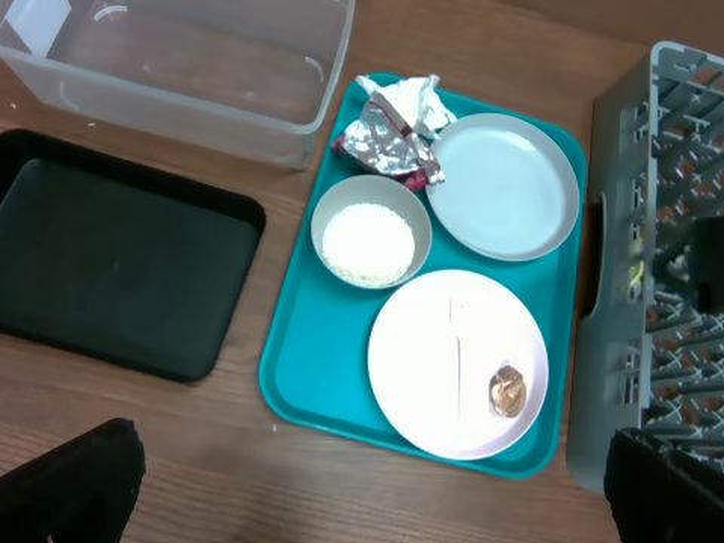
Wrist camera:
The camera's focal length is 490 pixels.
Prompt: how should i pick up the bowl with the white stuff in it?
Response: keep it level, don't tip it

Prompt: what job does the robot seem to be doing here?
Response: it looks like it's clearing dishes and rubbish off a meal tray.

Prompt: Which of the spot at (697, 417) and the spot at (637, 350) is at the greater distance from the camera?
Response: Looking at the spot at (697, 417) and the spot at (637, 350), the one further back is the spot at (697, 417).

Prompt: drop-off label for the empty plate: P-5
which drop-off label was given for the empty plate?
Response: the empty plate goes to P-5.

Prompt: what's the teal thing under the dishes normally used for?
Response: carrying dishes and food

